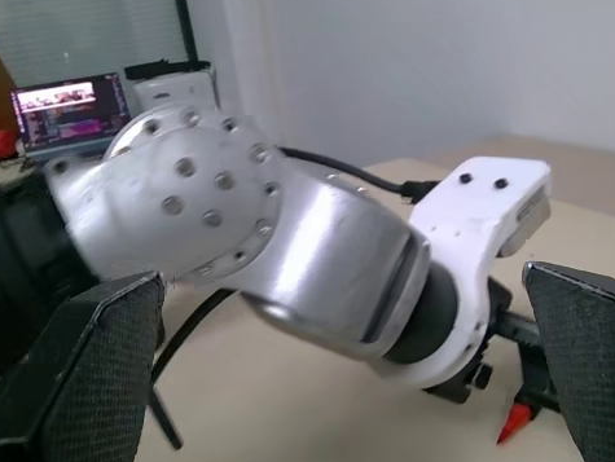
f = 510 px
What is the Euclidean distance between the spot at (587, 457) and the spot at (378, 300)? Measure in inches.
approximately 3.7 inches
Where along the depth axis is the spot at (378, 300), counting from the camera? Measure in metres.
approximately 0.173 metres
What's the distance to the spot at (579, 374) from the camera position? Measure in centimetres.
approximately 8.4 centimetres
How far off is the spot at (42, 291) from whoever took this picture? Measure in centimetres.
approximately 14.8 centimetres
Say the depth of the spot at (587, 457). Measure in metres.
approximately 0.082 metres
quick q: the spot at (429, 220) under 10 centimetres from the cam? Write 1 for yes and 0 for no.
0
